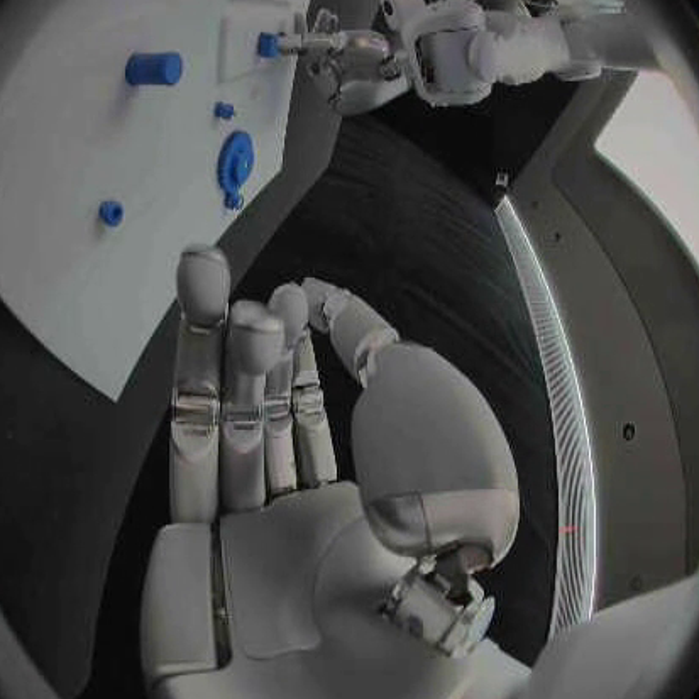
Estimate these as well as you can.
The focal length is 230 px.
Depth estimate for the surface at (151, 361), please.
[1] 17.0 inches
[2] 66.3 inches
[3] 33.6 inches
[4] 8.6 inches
[4] 8.6 inches
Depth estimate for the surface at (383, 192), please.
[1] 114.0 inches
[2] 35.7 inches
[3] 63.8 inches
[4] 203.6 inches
[3] 63.8 inches
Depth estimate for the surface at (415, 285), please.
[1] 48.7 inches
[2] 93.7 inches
[1] 48.7 inches
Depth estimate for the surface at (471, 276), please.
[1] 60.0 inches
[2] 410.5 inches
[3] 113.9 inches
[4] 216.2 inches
[1] 60.0 inches
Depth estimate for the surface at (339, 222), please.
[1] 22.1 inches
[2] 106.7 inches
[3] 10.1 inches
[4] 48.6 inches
[4] 48.6 inches
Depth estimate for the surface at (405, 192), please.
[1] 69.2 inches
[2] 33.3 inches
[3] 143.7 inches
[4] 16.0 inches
[1] 69.2 inches
